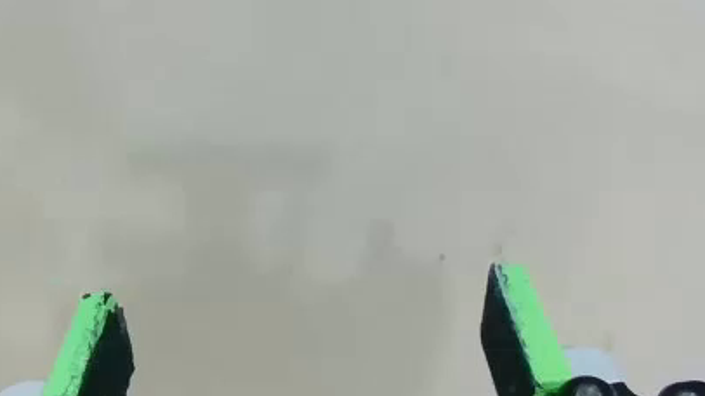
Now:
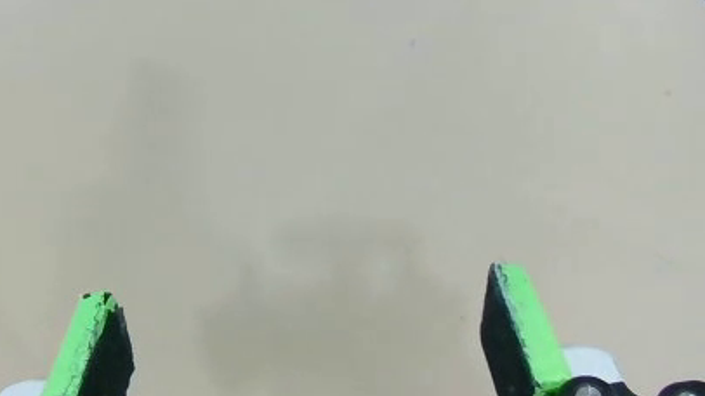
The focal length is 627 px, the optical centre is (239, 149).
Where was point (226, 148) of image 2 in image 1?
[36, 59]
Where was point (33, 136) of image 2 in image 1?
out of view
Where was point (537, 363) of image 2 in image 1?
on the gripper
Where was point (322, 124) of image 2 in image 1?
out of view
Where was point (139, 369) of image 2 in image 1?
out of view
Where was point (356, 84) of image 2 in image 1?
out of view
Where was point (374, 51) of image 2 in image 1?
out of view
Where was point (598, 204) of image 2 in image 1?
[607, 60]
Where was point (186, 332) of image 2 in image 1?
[32, 365]
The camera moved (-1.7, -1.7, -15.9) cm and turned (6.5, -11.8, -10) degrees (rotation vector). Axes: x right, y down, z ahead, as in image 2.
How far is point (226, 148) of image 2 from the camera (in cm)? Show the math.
Match in image 1: (36, 59)
Lens distortion: too large to triangulate
Depth by eye ~ 41.8 cm
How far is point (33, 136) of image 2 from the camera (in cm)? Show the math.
Match in image 1: out of view, so can't triangulate
Depth by eye ~ 43.7 cm
